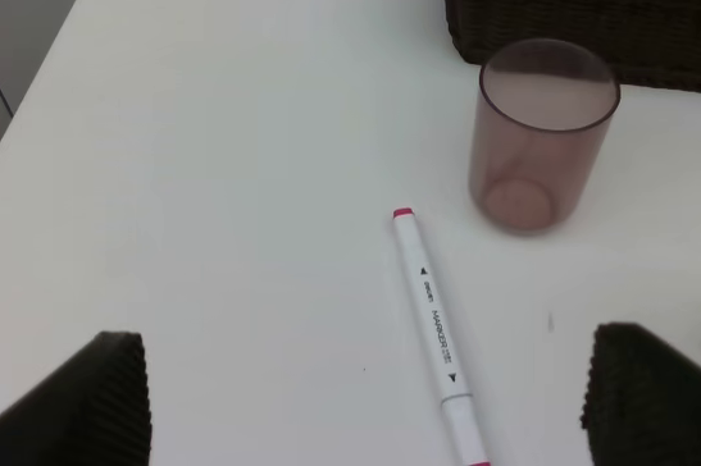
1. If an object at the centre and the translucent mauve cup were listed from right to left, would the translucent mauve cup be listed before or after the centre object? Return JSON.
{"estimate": "before"}
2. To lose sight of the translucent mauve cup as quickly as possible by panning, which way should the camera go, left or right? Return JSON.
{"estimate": "left"}
